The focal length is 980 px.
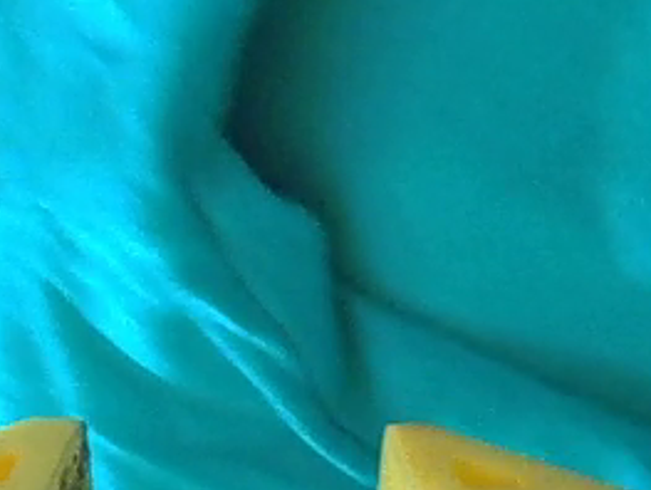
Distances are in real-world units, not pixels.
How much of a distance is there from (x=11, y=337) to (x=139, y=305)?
0.03 meters

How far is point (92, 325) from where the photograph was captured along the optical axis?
0.15m

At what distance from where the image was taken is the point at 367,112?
0.430 ft

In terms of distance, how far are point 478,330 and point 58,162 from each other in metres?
0.07

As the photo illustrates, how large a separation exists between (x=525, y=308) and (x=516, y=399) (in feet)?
0.04

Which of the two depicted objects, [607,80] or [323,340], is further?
[323,340]

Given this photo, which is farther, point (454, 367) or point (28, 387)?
point (28, 387)

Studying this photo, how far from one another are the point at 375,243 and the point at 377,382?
0.063 ft

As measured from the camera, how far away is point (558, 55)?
4.62 inches

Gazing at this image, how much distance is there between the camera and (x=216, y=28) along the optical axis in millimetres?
131

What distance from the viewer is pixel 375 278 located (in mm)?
137

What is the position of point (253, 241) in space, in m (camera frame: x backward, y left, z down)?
(-0.137, 0.010, -0.001)

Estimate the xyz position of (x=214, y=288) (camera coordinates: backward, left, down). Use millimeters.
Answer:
(-137, 16, 6)

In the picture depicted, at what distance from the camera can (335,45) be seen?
0.13 m

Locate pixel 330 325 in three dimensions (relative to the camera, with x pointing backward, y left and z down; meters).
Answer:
(-0.139, 0.000, 0.011)

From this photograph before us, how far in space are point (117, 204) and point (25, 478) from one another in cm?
6.6

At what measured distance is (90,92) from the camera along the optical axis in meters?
0.14

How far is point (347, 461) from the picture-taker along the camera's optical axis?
0.14 meters

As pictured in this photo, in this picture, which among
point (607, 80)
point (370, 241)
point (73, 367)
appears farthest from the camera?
point (73, 367)

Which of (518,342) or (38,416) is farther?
(38,416)

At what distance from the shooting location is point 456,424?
0.14 metres

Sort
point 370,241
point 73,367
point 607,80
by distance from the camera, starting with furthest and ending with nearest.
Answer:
point 73,367, point 370,241, point 607,80
